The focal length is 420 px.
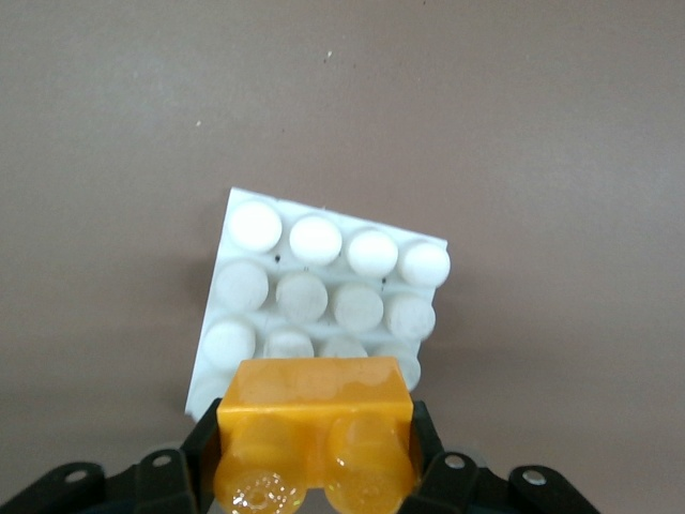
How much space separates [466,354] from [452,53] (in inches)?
7.25

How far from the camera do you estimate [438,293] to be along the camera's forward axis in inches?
10.18

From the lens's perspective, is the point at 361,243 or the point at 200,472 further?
the point at 361,243

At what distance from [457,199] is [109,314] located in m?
0.207

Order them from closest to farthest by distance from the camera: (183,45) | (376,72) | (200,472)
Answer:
(200,472), (183,45), (376,72)

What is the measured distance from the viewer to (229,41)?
0.211m

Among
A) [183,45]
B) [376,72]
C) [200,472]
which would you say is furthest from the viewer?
[376,72]

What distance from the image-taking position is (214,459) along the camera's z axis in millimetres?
133

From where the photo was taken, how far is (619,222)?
27.7 centimetres

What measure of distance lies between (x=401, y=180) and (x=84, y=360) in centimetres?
20.2

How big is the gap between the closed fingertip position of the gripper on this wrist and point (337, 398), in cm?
3.4

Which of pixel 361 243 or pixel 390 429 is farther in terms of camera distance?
pixel 361 243

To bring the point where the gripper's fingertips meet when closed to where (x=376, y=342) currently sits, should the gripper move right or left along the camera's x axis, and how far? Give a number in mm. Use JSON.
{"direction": "right", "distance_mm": 28}

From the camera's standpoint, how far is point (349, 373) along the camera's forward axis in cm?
15.3

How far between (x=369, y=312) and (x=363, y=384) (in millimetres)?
85

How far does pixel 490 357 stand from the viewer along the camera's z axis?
0.901ft

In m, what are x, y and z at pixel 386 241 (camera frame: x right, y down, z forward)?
(0.022, -0.011, 0.223)

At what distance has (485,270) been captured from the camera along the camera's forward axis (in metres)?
0.263

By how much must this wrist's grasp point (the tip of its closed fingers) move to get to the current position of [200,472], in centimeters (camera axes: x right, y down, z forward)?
(-3.3, 0.0, -4.2)

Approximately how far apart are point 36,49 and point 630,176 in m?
0.347

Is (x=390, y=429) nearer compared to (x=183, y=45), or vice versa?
(x=390, y=429)

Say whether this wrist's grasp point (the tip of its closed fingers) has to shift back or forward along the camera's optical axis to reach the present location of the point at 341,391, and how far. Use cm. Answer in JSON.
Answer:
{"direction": "back", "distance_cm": 2.4}

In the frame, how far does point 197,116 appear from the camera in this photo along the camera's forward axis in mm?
214

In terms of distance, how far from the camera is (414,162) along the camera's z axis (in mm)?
241

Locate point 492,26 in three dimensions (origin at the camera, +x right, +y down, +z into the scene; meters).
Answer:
(0.085, -0.136, 0.237)

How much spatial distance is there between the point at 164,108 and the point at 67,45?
0.162 ft

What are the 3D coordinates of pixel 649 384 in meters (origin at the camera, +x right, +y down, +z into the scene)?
(0.227, 0.092, 0.307)
